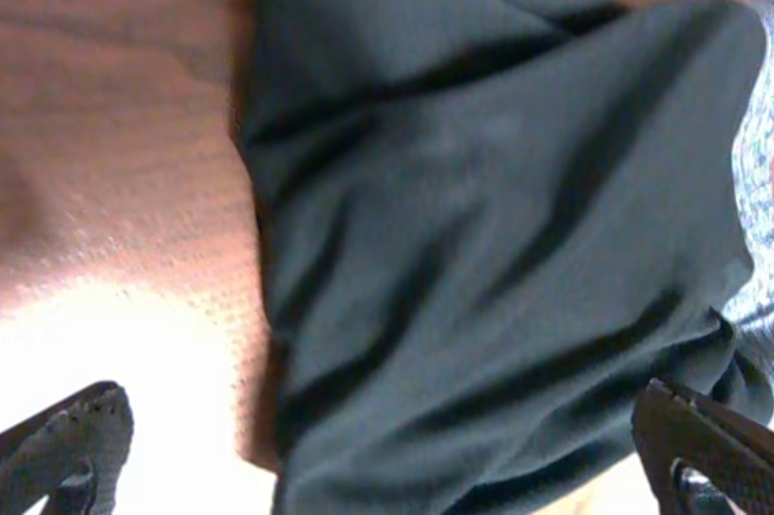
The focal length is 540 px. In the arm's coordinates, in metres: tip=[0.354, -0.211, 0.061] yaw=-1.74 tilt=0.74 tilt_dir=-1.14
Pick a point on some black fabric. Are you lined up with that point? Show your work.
Black fabric: at (489, 126)
Where the gripper would land if it went straight down: (228, 322)
Gap right in the image: about 0.085 m
Gap up in the image: about 0.060 m
Image right, in the arm's axes = (cos(yaw), sin(yaw)) = (cos(-1.74), sin(-1.74)) = (-0.168, -0.986)
Image up, in the arm's axes = (-sin(yaw), cos(yaw)) = (0.986, -0.168)
Move = gap right * image right + gap up * image up = 0.085 * (-0.168, -0.986) + 0.060 * (0.986, -0.168) = (0.045, -0.094) m
Goal = tip + move = (0.354, -0.211) + (0.045, -0.094) = (0.399, -0.305) m
Length of the move = sqrt(0.045^2 + (-0.094)^2) = 0.104 m
Lined up (within 0.02 m)? 0.104 >= 0.02, so no
